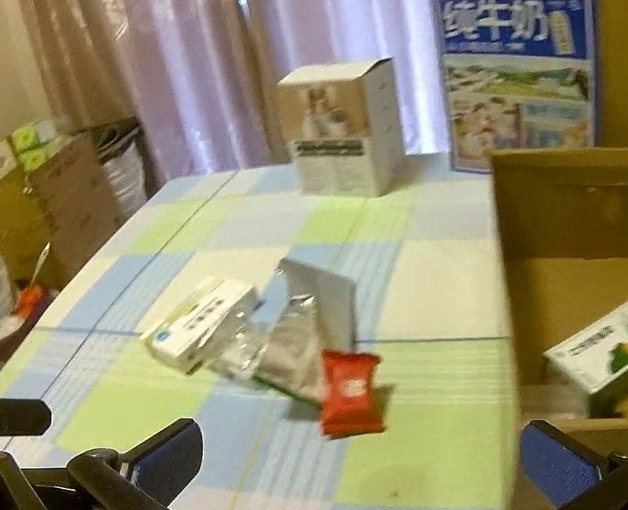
**Question:** How far does the surface at (363, 79) lie from the point of view of this shot? Use cm. Format: JSON
**Answer:** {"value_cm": 59.6}

**Question:** If I'm looking through this camera, how far away is the surface at (55, 418)? Use cm. Format: JSON
**Answer:** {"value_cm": 43.2}

**Question:** is the surface at (521, 301) closer than 30 centimetres to the camera
Format: JSON
**Answer:** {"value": false}

